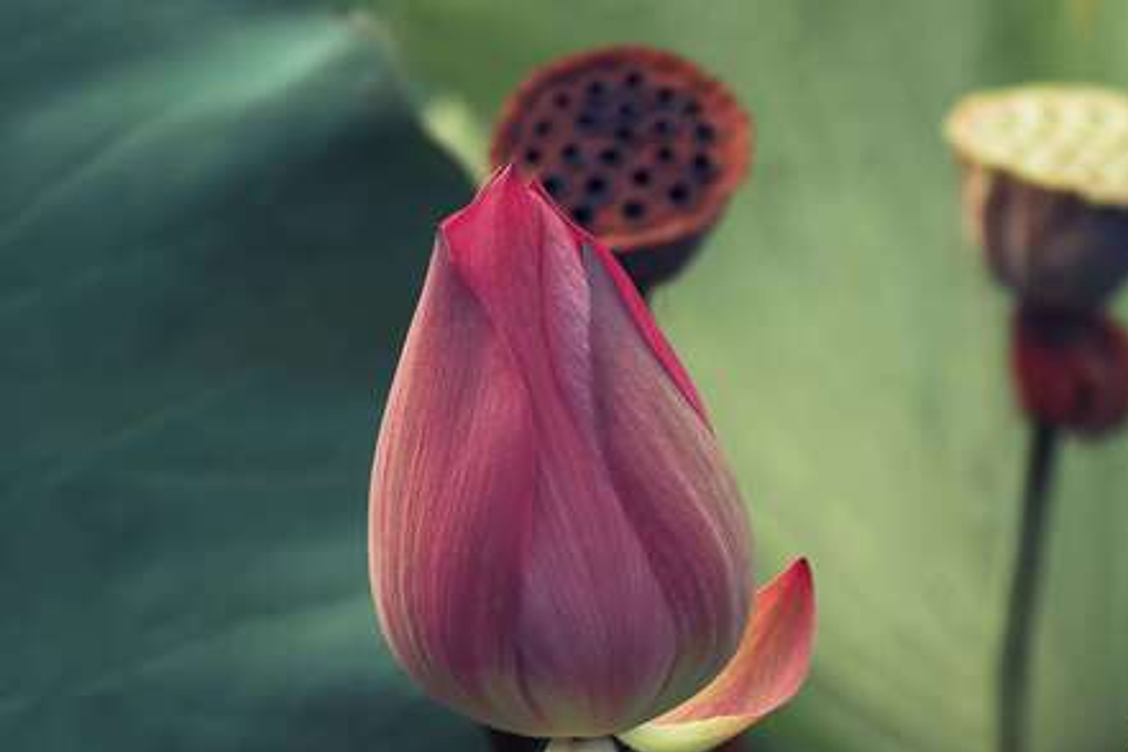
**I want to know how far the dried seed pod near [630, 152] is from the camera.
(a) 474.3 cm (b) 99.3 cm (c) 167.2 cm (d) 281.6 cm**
b

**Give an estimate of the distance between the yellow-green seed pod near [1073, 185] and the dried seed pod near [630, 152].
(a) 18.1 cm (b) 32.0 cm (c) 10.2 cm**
a

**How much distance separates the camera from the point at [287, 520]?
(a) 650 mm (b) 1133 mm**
b

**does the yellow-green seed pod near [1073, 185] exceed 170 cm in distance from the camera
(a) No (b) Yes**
a

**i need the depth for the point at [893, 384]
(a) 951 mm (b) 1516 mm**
b

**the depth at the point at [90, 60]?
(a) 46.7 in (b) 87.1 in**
a

